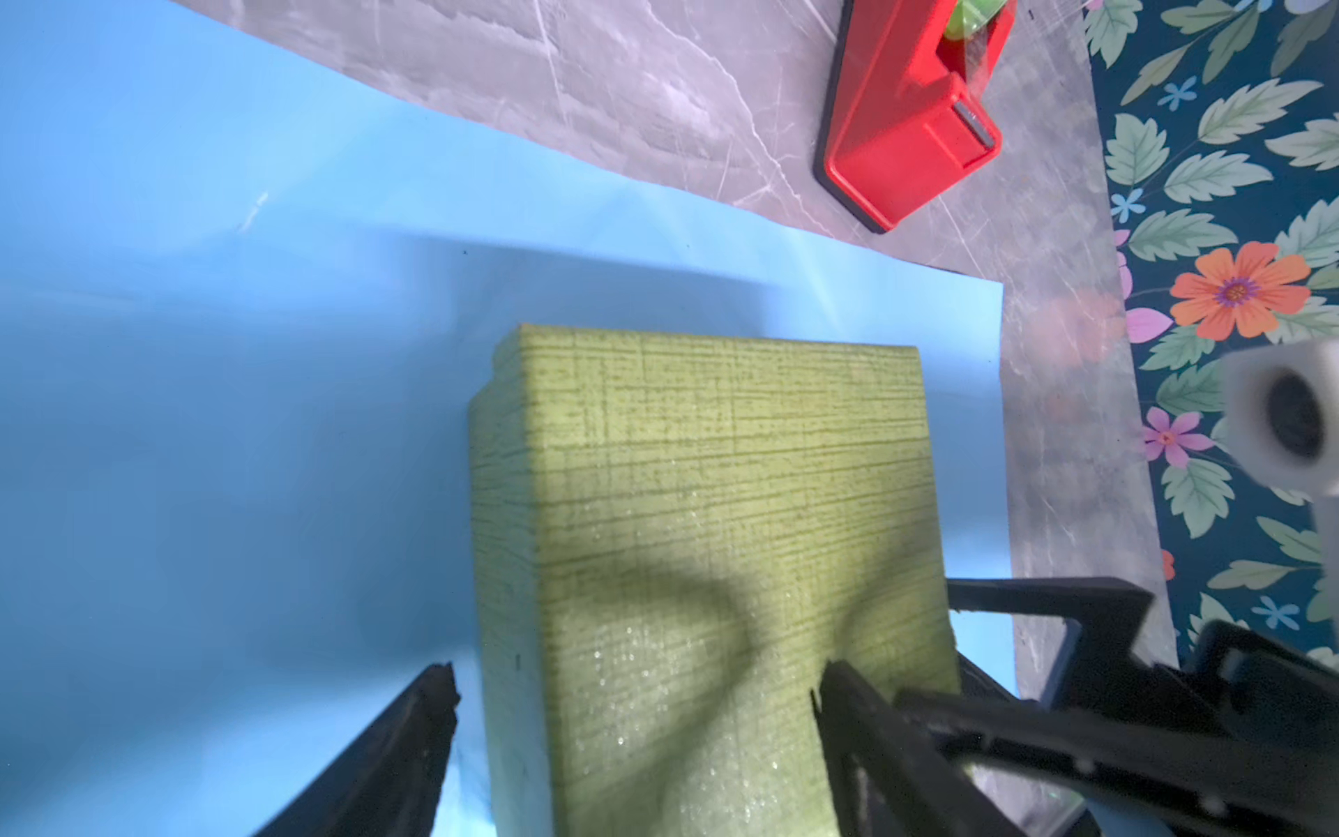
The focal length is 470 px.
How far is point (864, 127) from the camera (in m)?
0.234
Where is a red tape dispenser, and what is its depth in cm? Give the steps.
Pixel: (909, 134)
Opposite edges: (826, 104), (991, 120)
Span in the image = sqrt((991 - 826)**2 + (120 - 104)**2) = 166 px
Actual span ~ 8.0 cm
Depth = focal length * actual span / span in the image = 470 * 8.0 / 166 = 22.7 cm
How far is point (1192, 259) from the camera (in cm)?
49.6
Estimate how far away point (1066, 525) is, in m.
0.371
